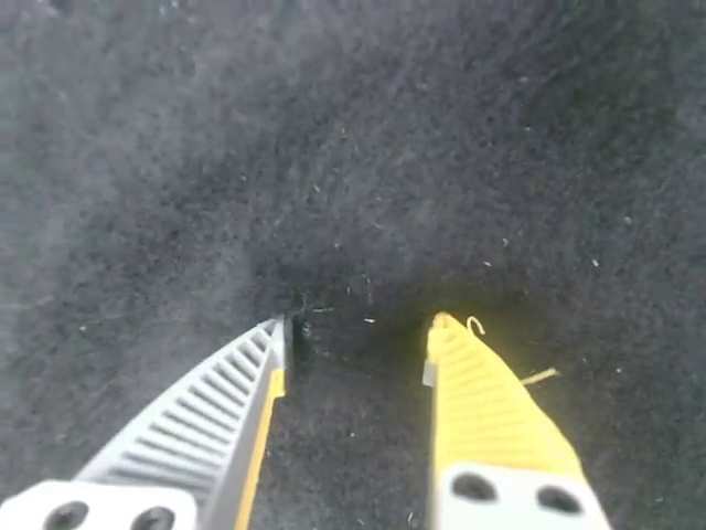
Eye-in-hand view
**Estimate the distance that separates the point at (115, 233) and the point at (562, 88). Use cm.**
About 11.0 cm.

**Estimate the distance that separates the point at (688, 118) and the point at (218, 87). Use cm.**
About 10.8 cm.

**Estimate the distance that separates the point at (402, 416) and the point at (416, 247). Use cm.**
About 4.7 cm.

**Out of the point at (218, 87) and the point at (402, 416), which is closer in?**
The point at (218, 87).

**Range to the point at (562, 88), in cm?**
About 11.4 cm.

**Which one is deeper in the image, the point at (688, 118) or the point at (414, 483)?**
The point at (414, 483).

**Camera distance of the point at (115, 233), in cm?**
About 12.3 cm.

